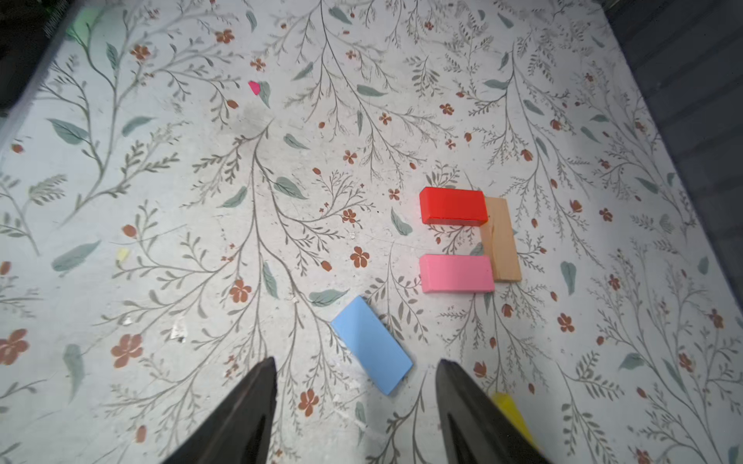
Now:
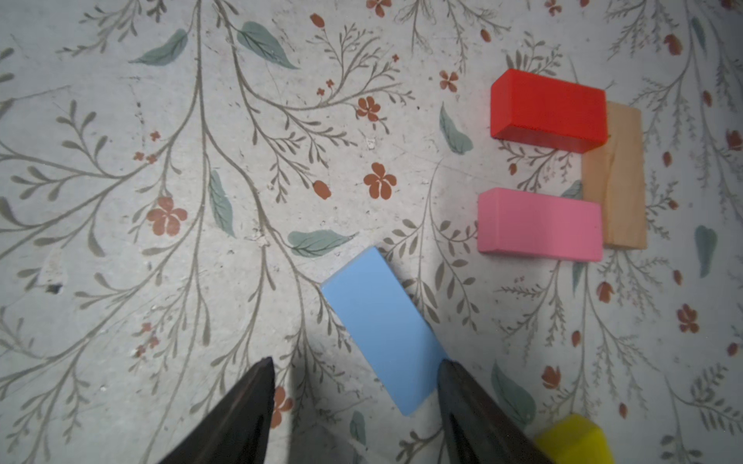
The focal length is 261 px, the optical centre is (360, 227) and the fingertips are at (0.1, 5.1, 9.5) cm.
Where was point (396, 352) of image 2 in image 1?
[379, 360]
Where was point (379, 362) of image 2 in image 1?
[370, 368]
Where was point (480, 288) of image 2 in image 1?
[427, 315]
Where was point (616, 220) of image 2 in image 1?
[500, 265]
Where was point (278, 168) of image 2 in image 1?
[300, 256]
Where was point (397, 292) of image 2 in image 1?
[376, 322]
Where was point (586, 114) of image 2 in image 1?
[473, 206]
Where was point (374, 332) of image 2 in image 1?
[365, 349]
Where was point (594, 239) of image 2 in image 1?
[487, 278]
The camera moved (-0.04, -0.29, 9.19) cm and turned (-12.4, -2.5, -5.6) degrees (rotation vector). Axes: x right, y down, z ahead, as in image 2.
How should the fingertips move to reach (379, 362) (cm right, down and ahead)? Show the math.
In image 1: (370, 368)
Lens distortion: small, but non-square pixels can throw off triangulation
Estimated depth ≈ 10.4 cm
Right of the camera ≈ 0.8 cm
Down from the camera ≈ 5.0 cm
From the fingertips = (right, down, depth) − fingertips = (0.8, 5.0, 10.4) − (0.1, 5.1, 9.5) = (0.7, -0.1, 0.9) cm
If I closed now, would that point be between the fingertips? maybe
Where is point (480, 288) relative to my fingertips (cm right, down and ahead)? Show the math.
In image 1: (427, 315)
Lens distortion: small
With the camera's turn undone = (427, 315) rotated by (12.4, 2.5, 5.6) degrees = (430, 263)
Disparity in x = 430 − 480 = -50 px
Pixels from centre = 430 − 360 = 70 px
Depth = (focal length × move right − pixels from centre × move ahead) / disparity = (261 × (-0.04) − 70 × 9.19) / (-50) = (-10.44 − 643.3) / (-50) = -653.74 / (-50) = 13.1 cm
Right of the camera ≈ 6.1 cm
Down from the camera ≈ 2.8 cm
From the fingertips = (right, down, depth) − fingertips = (6.1, 2.8, 13.1) − (0.1, 5.1, 9.5) = (6.0, -2.3, 3.6) cm
If I closed now, would that point be between the fingertips? no
